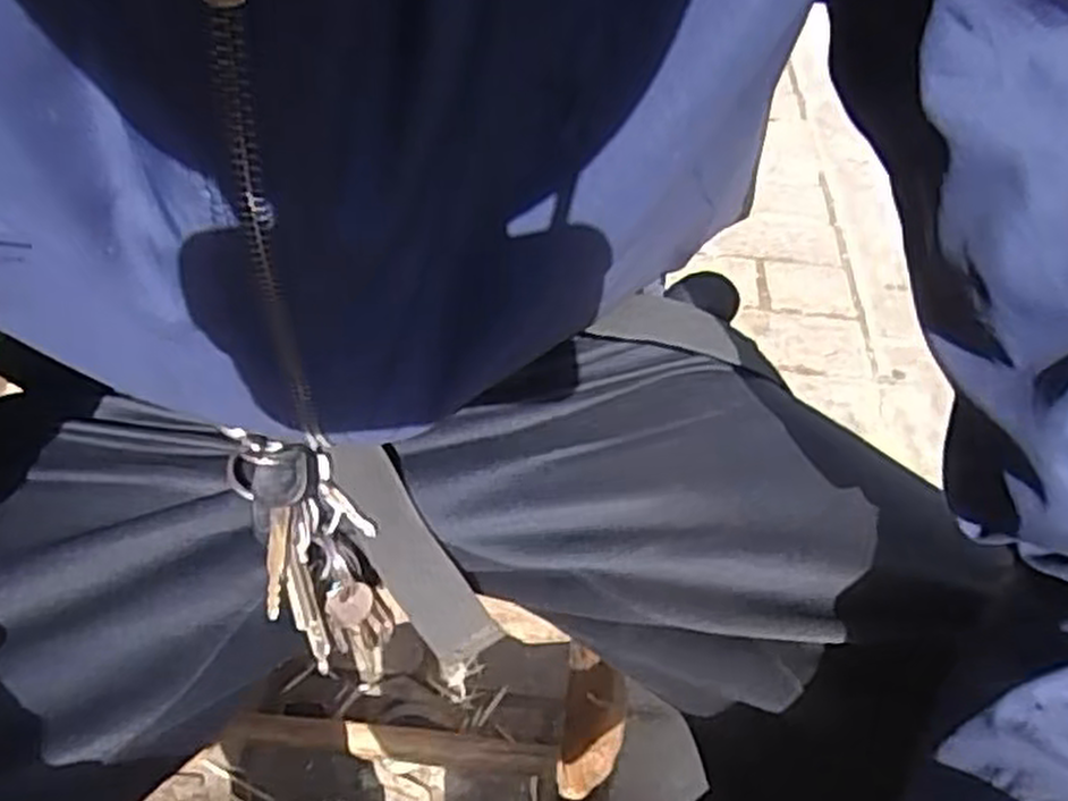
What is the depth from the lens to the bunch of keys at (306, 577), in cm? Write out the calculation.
Edge pixels: (294, 444), (369, 695)
Physical size across the line of sight ≈ 12.0 cm
Apparent size = √((369 − 294)² + (695 − 444)²) = 262 px
Focal length ≈ 880 px
Distance from the camera = focal length × physical size ÷ apparent size = 880 × 12.0 ÷ 262 = 40.3 cm
